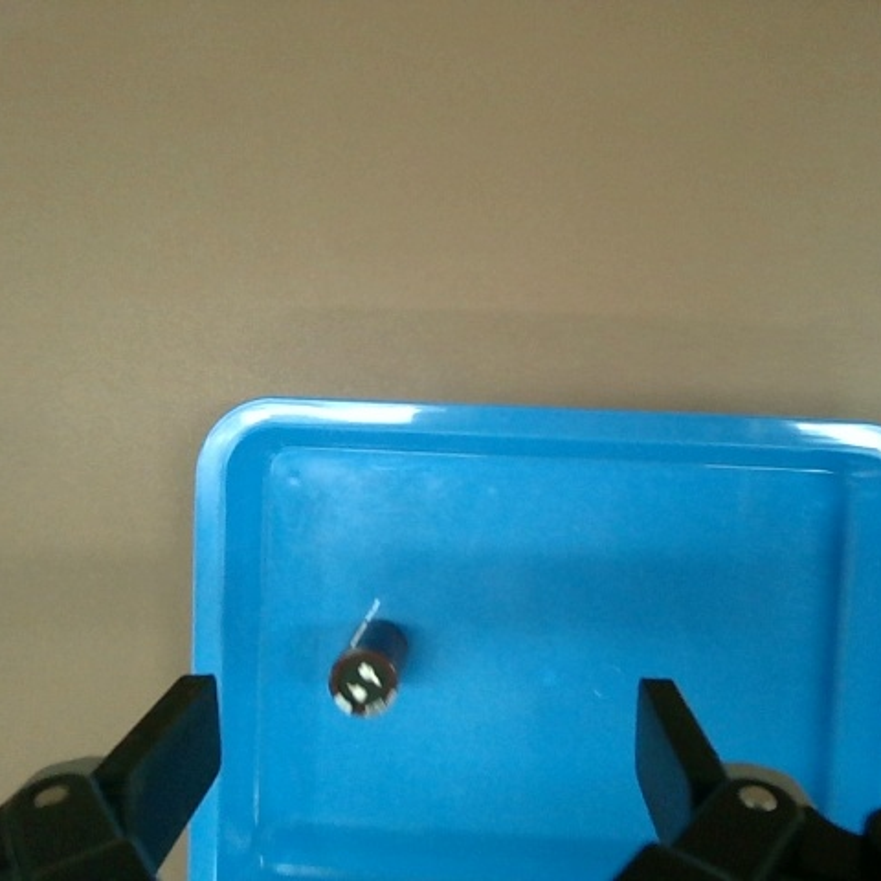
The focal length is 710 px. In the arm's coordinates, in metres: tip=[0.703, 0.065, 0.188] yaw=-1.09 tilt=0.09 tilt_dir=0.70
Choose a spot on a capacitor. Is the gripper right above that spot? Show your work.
Capacitor: pixel (366, 674)
Spot straight below the gripper: (459, 573)
Offset right in the picture ≈ -0.040 m
Offset up in the picture ≈ -0.035 m
Picture right, in the arm's axes = (cos(yaw), sin(yaw)) = (cos(-1.09), sin(-1.09)) = (0.462, -0.887)
Picture up, in the arm's axes = (-sin(yaw), cos(yaw)) = (0.887, 0.462)
Move = offset right × picture right + offset up × picture up = -0.040 × (0.462, -0.887) + (-0.035) × (0.887, 0.462) = (-0.050, 0.019) m
Target = tip + move = (0.703, 0.065) + (-0.050, 0.019) = (0.653, 0.084) m
Length of the move = √((-0.050)² + 0.019²) = 0.053 m
Lined up (within 0.02 m)? 0.053 ≥ 0.02, so no
